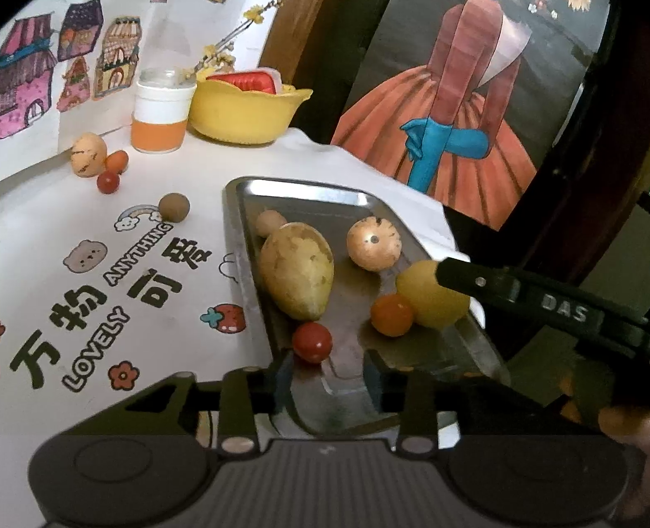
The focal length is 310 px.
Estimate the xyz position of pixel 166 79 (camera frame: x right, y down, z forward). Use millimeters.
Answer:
(-203, -243, 304)

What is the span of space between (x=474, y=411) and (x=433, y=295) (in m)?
0.16

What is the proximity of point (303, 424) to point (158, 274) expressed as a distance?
0.482 ft

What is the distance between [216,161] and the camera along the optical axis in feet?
1.25

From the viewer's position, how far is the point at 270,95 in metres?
0.37

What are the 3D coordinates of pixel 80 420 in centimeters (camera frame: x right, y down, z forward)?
(-12.7, 7.8, 10.4)

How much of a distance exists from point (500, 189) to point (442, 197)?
0.19 meters

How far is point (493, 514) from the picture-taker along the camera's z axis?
0.03 m

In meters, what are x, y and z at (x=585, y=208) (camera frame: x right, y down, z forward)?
(0.758, -0.179, 0.641)

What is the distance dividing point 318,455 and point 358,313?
190 millimetres

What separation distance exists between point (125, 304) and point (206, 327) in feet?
0.20

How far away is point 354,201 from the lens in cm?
39.5

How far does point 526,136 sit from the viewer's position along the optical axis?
0.70 metres

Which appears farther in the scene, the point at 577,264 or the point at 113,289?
the point at 577,264

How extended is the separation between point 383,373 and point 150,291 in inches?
6.58

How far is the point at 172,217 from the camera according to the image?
0.811ft

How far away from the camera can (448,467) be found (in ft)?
0.15

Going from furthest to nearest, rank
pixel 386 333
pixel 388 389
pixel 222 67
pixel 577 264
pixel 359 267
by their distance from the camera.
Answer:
pixel 577 264
pixel 222 67
pixel 359 267
pixel 386 333
pixel 388 389

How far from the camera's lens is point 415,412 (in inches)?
2.84

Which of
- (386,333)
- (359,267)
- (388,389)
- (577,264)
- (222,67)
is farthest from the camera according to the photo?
(577,264)

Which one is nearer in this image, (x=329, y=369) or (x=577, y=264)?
(x=329, y=369)

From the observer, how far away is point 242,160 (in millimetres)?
407

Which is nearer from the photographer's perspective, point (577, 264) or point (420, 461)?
point (420, 461)
